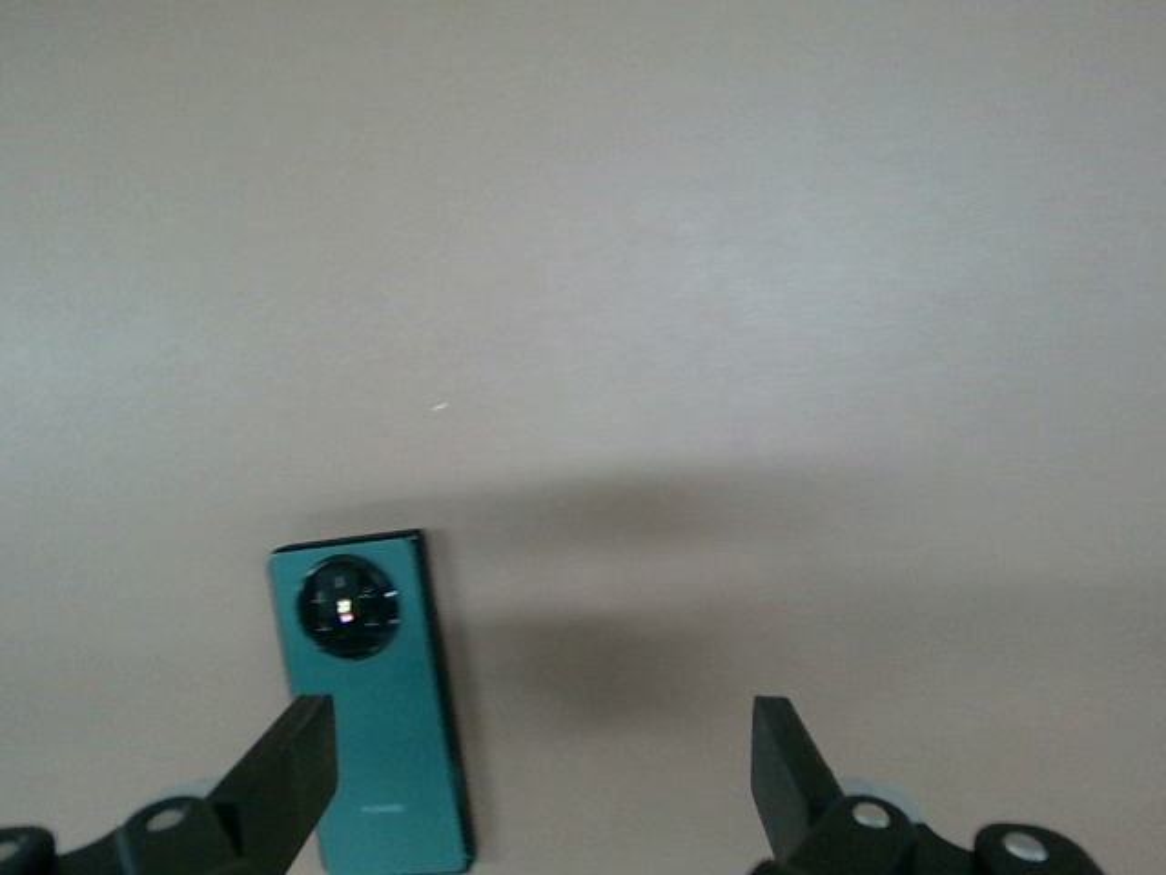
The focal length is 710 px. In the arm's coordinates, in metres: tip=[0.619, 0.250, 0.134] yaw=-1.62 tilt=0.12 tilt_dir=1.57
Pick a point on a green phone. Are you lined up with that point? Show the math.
Green phone: at (374, 700)
Going straight down, the gripper lands at: (605, 557)
Gap right in the image ≈ -0.103 m
Gap up in the image ≈ -0.062 m
Image right, in the arm's axes = (cos(yaw), sin(yaw)) = (cos(-1.62), sin(-1.62)) = (-0.049, -0.999)
Image up, in the arm's axes = (-sin(yaw), cos(yaw)) = (0.999, -0.049)
Move = gap right · image right + gap up · image up = -0.103 · (-0.049, -0.999) + (-0.062) · (0.999, -0.049) = (-0.057, 0.106) m
Goal = tip + move = (0.619, 0.250) + (-0.057, 0.106) = (0.562, 0.356) m
Distance to move = √((-0.057)² + 0.106²) = 0.120 m
Lined up (within 0.02 m)? 0.120 ≥ 0.02, so no
